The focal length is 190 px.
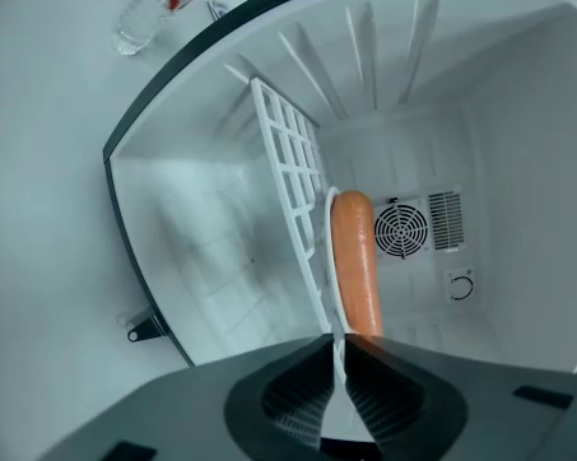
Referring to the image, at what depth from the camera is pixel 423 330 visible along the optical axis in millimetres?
245

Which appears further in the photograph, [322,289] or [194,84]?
[322,289]

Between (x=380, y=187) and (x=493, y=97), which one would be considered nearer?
(x=493, y=97)

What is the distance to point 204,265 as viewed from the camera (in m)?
0.259

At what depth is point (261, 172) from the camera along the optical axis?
13.20 inches

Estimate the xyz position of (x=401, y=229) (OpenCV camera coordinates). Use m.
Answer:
(0.165, -0.002, 0.250)

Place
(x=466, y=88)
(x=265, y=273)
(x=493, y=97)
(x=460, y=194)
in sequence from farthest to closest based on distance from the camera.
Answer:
(x=265, y=273) → (x=460, y=194) → (x=466, y=88) → (x=493, y=97)

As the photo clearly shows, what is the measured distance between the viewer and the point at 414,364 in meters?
0.056

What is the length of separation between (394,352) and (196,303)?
23.7 cm

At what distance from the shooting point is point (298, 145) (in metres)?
0.180

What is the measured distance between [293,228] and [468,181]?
26.6 centimetres

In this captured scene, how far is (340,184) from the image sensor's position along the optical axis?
282mm

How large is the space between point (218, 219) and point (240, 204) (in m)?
0.056

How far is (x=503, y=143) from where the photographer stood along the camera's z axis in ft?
0.380

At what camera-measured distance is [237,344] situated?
0.880ft

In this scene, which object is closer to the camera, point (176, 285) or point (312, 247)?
point (312, 247)

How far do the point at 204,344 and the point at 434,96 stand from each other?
43.1 centimetres

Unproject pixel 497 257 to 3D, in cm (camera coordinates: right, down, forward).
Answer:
(28.0, 3.6, 16.4)

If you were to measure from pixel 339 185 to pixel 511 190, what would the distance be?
23.1 centimetres

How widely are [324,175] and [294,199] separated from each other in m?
0.106

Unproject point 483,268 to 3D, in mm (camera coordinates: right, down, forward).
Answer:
(302, 59, 201)

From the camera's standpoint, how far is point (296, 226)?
14.5 cm

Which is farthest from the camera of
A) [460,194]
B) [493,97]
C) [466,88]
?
[460,194]
